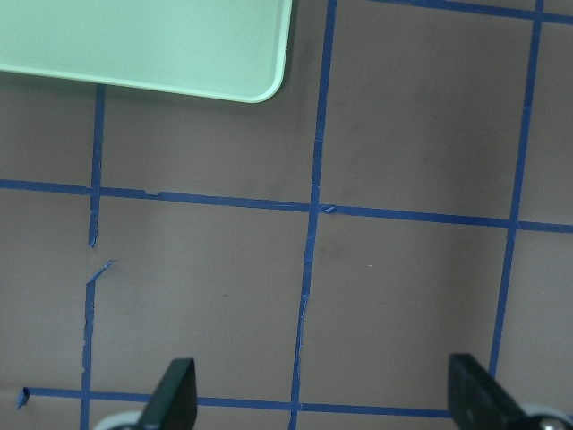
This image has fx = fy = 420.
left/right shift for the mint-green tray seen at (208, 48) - 10.1 cm to the left.
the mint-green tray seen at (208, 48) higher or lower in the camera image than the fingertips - Higher.
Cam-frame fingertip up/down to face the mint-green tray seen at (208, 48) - Up.
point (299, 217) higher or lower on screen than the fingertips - Higher.
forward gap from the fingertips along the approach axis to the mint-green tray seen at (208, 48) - 30.9 cm.
